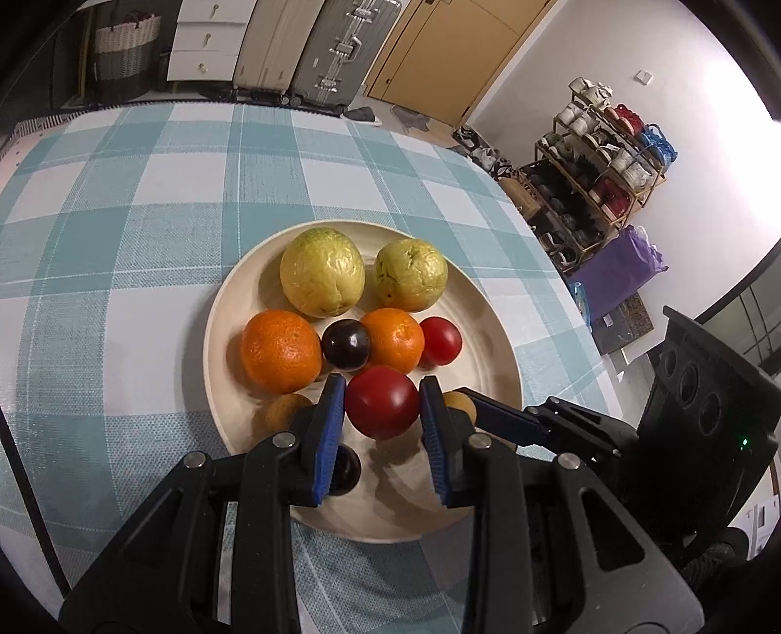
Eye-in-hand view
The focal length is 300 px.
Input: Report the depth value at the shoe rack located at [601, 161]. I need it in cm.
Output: Looks like 112.7 cm.
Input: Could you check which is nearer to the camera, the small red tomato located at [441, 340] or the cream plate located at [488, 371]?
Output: The small red tomato is the nearer one.
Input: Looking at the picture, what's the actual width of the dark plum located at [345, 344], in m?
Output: It measures about 0.023 m.
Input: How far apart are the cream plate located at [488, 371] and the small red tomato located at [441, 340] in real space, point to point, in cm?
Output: roughly 5.8 cm
